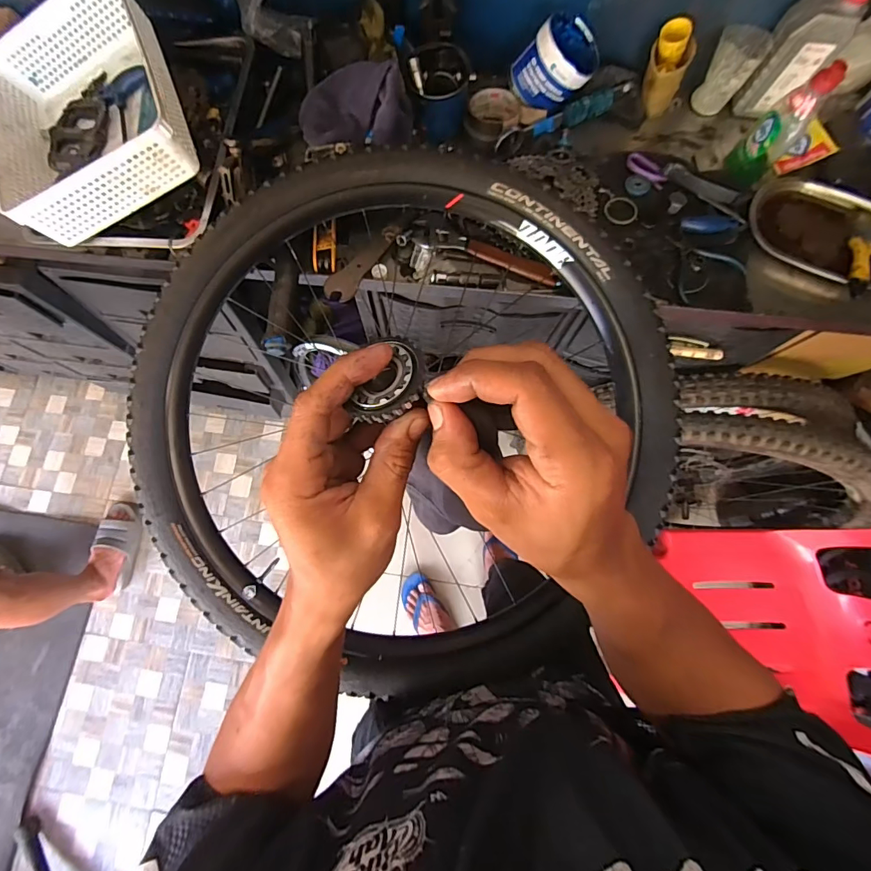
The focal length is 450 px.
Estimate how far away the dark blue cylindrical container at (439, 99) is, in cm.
72.3
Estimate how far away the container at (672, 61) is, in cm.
69.5
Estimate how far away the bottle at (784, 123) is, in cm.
64.9
